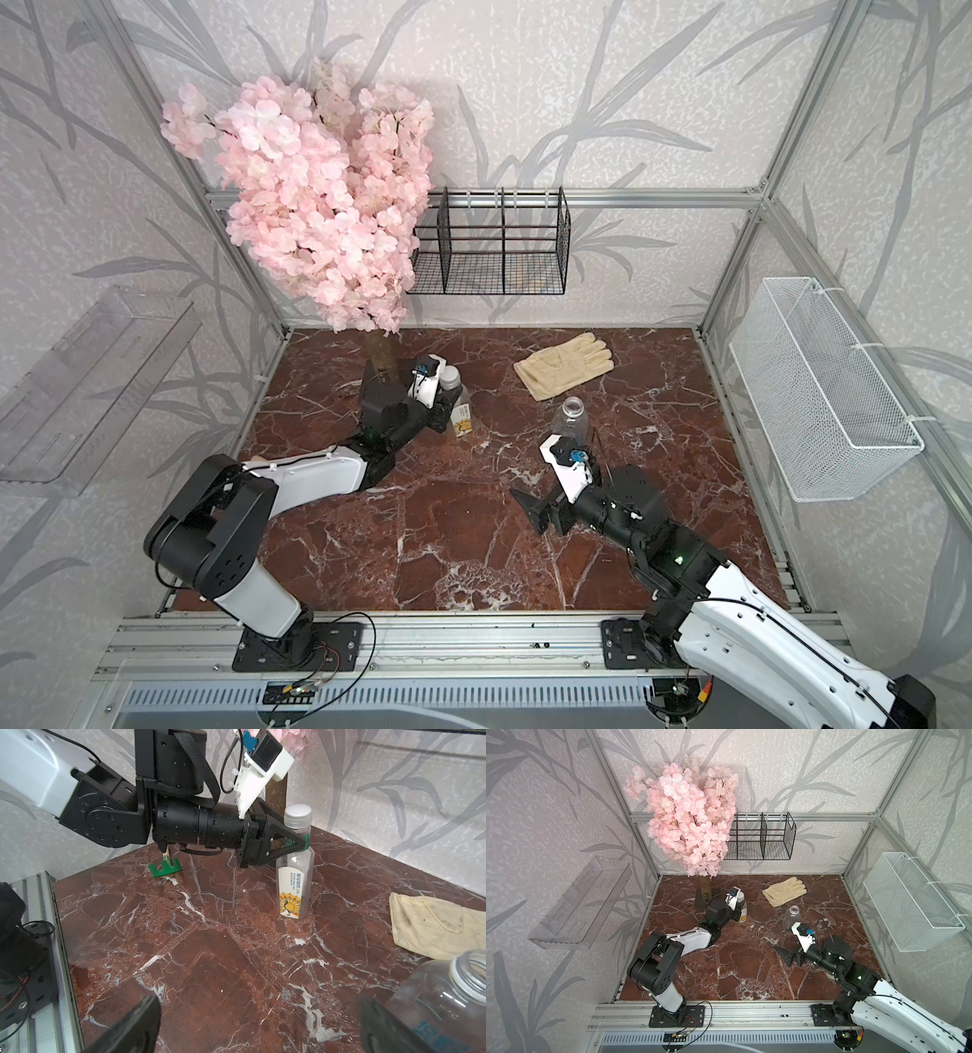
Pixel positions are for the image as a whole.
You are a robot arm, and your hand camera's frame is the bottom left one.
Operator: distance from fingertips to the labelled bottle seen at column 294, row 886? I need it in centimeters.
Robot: Around 28 centimeters, I'd say.
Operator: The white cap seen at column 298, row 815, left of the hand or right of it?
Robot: Right, judging by the image.
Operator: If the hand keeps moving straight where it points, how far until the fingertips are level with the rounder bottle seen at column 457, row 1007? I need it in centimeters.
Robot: About 6 centimeters.
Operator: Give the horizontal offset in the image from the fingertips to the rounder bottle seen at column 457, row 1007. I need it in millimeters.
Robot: 177 millimeters to the right, roughly.
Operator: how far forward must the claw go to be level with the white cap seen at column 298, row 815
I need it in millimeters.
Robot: About 244 millimeters, forward only.
